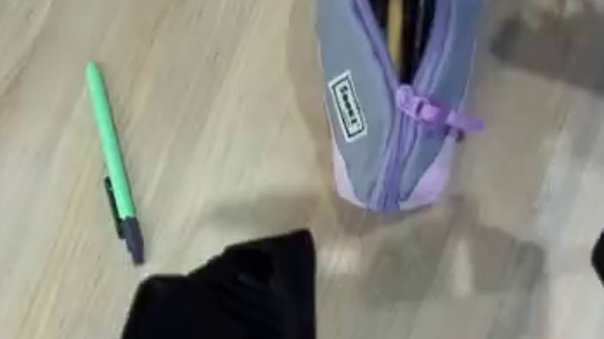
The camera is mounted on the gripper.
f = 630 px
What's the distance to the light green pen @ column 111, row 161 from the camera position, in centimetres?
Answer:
about 43 cm
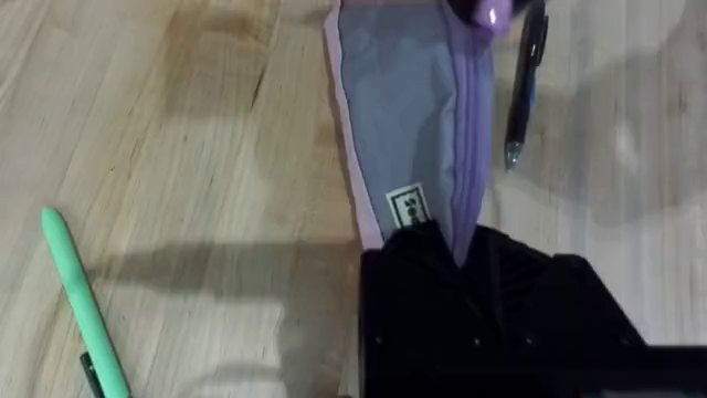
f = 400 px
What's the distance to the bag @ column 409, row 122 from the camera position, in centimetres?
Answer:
about 20 cm
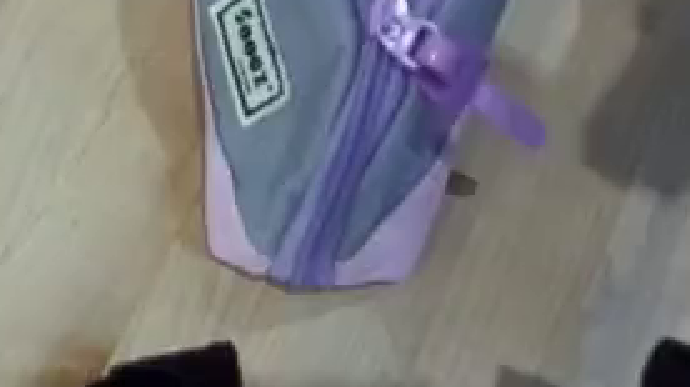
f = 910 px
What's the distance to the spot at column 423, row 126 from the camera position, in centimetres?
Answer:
about 25 cm
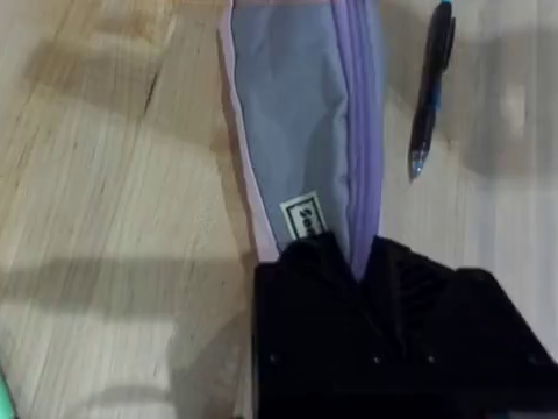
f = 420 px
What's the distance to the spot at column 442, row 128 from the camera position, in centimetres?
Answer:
about 32 cm
